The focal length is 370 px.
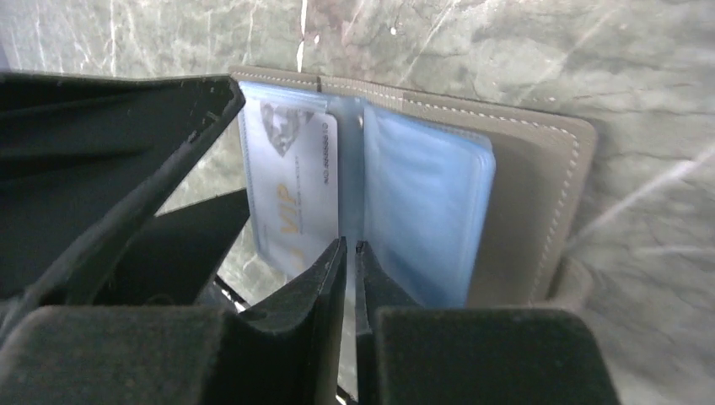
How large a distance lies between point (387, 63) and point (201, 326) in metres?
0.118

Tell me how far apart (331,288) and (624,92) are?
0.296ft

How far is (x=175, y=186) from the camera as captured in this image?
0.347ft

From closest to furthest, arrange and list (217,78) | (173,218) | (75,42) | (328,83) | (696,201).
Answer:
(696,201), (217,78), (328,83), (173,218), (75,42)

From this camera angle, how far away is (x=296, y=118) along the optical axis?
0.480 feet

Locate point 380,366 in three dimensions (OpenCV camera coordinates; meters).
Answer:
(0.001, 0.014, 0.030)

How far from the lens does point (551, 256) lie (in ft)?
0.390

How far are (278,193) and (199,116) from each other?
0.064 m

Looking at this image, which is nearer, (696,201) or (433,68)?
(696,201)

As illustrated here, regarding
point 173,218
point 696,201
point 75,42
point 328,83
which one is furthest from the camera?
point 75,42

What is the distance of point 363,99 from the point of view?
0.459 ft

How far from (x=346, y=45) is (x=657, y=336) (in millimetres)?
140

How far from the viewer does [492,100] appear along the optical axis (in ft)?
0.372

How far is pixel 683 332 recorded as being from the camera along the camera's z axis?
103 millimetres

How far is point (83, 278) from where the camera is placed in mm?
87

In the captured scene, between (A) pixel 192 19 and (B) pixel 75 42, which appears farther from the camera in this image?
(B) pixel 75 42

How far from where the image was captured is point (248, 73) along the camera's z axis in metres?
0.180

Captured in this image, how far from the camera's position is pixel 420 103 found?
0.129 m

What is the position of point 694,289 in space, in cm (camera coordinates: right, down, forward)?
(8.9, 2.4, 9.8)

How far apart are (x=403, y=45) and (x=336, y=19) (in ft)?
0.101

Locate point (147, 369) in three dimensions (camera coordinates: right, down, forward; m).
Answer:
(-0.018, 0.014, 0.030)

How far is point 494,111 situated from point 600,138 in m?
0.030

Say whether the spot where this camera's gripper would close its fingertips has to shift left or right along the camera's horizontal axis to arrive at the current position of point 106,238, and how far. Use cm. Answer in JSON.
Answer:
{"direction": "left", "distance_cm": 5.8}

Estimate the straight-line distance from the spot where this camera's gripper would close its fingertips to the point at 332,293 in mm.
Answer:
61

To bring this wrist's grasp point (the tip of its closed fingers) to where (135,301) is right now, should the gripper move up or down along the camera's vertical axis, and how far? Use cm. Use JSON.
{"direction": "down", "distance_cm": 2.8}

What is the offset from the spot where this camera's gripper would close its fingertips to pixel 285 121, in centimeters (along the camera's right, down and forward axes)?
(-2.7, -5.1, 0.2)

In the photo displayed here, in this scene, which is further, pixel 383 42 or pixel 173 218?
pixel 173 218
